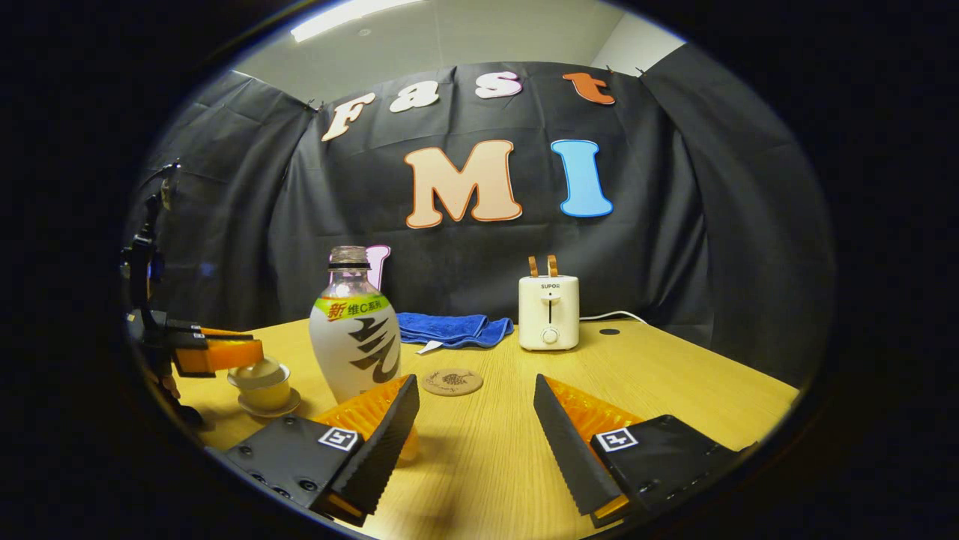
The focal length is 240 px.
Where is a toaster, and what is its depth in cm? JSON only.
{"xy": [549, 312], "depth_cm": 50.6}
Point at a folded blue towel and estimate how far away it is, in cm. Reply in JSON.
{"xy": [453, 328], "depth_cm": 63.1}
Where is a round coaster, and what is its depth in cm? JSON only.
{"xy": [452, 381], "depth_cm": 36.1}
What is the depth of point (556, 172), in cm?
78.2
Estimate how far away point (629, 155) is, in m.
0.735
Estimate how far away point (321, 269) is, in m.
0.950
